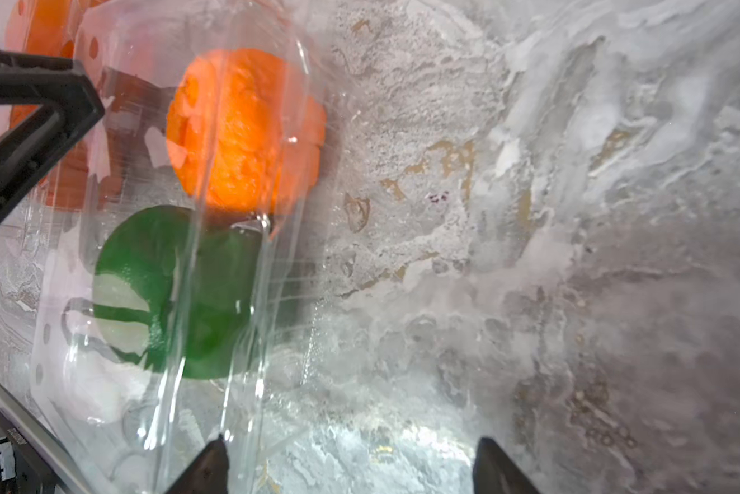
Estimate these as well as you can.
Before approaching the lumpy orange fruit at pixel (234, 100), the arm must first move 0.041 m left and 0.071 m up.
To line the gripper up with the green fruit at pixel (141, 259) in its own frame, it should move 0.075 m left and 0.023 m up.
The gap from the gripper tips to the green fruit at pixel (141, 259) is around 0.097 m.
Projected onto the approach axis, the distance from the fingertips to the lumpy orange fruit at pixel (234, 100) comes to 0.079 m.
